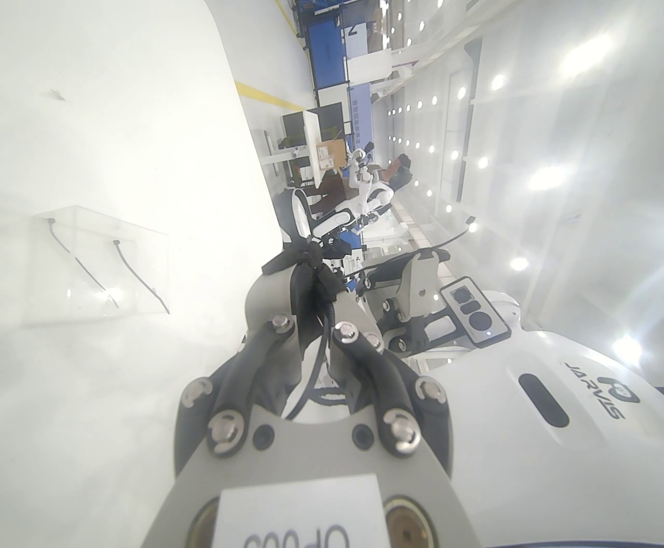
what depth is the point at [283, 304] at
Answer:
11.0 centimeters
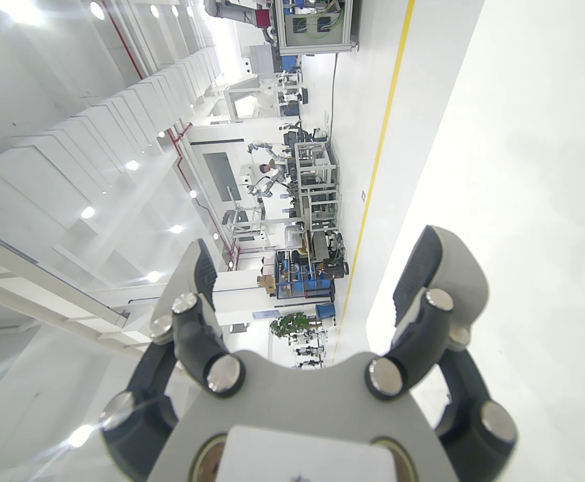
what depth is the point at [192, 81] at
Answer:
533.5 centimeters
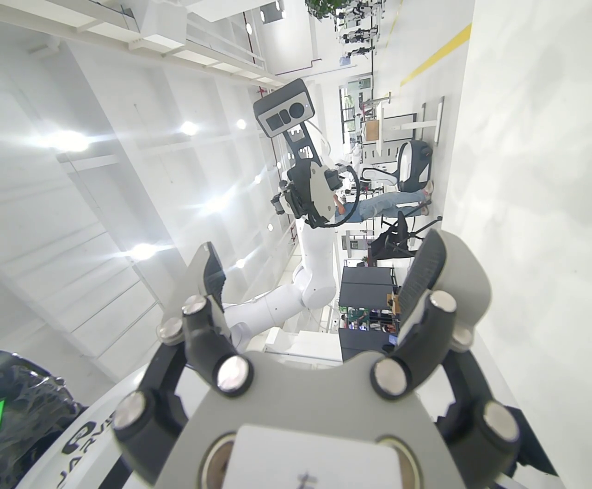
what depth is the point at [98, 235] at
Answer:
330.8 centimeters
